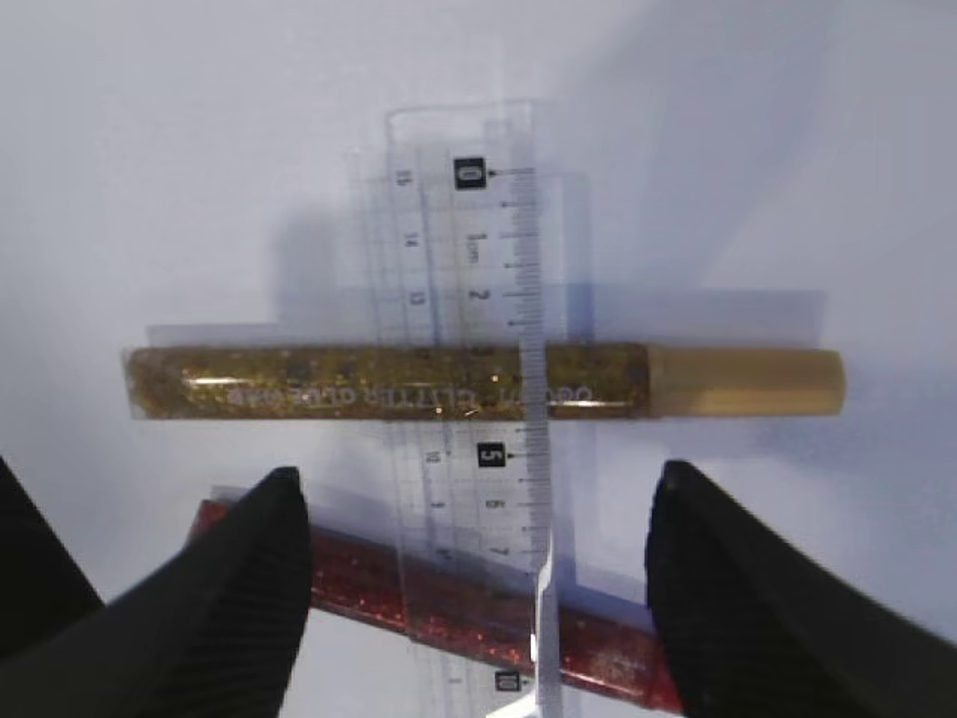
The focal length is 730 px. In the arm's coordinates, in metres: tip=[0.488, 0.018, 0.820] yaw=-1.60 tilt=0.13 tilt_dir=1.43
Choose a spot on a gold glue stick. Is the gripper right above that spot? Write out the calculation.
Gold glue stick: at (450, 382)
Going straight down, the gripper lands at: (482, 442)
Error right in the picture ≈ -0.005 m
Error up in the picture ≈ 0.011 m
Picture right, in the arm's axes = (cos(yaw), sin(yaw)) = (cos(-1.60), sin(-1.60)) = (-0.029, -1.000)
Picture up, in the arm's axes = (-sin(yaw), cos(yaw)) = (1.000, -0.029)
Move = error right × picture right + error up × picture up = -0.005 × (-0.029, -1.000) + 0.011 × (1.000, -0.029) = (0.011, 0.005) m
Target = tip + move = (0.488, 0.018) + (0.011, 0.005) = (0.499, 0.023) m
Length of the move = √(0.011² + 0.005²) = 0.012 m
Lined up (within 0.02 m)? 0.012 < 0.02, so yes
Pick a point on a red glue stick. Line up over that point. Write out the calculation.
Red glue stick: at (450, 606)
Going straight down, the gripper lands at: (482, 442)
Error right in the picture ≈ -0.005 m
Error up in the picture ≈ -0.037 m
Picture right, in the arm's axes = (cos(yaw), sin(yaw)) = (cos(-1.60), sin(-1.60)) = (-0.029, -1.000)
Picture up, in the arm's axes = (-sin(yaw), cos(yaw)) = (1.000, -0.029)
Move = error right × picture right + error up × picture up = -0.005 × (-0.029, -1.000) + (-0.037) × (1.000, -0.029) = (-0.037, 0.006) m
Target = tip + move = (0.488, 0.018) + (-0.037, 0.006) = (0.451, 0.024) m
Length of the move = √((-0.037)² + 0.006²) = 0.037 m
Lined up already (within 0.02 m)? 0.037 ≥ 0.02, so no
